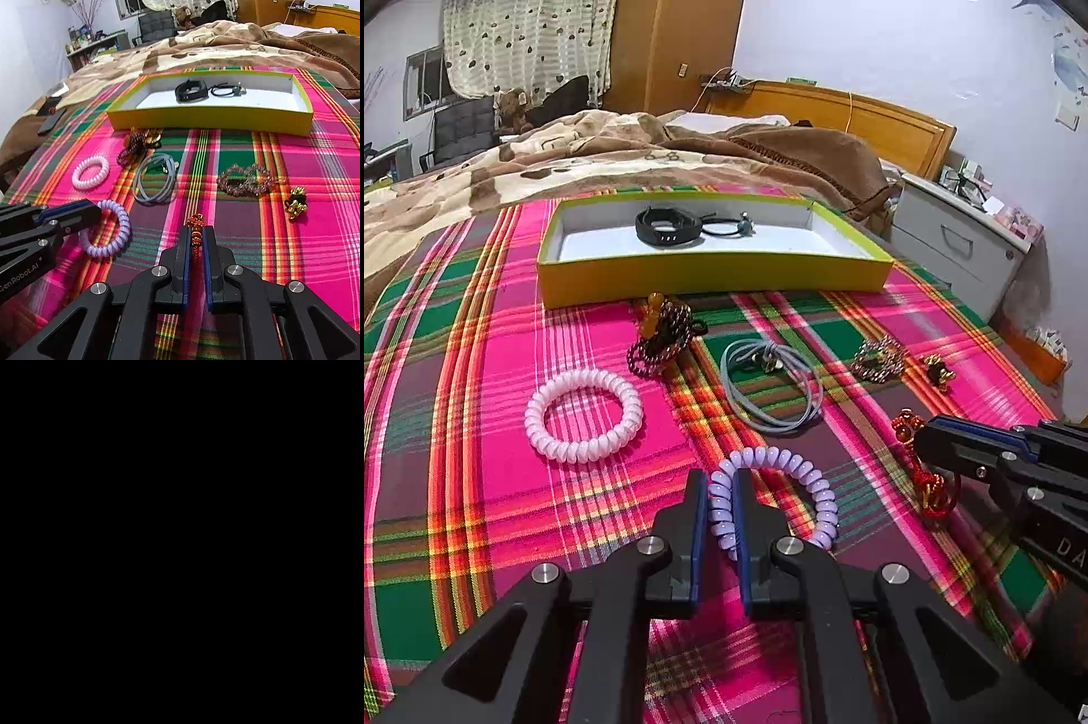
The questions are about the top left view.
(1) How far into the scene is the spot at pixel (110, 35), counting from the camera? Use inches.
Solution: Depth: 71.9 in.
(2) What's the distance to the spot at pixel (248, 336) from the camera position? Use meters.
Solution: Somewhere near 0.040 m.
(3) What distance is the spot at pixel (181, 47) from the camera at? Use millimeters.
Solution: Approximately 964 mm.
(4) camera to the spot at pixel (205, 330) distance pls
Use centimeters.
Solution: Around 9.5 cm.
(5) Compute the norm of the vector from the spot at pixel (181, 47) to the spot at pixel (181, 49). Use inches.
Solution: About 0.7 in.
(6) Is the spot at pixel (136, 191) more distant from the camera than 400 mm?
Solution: no
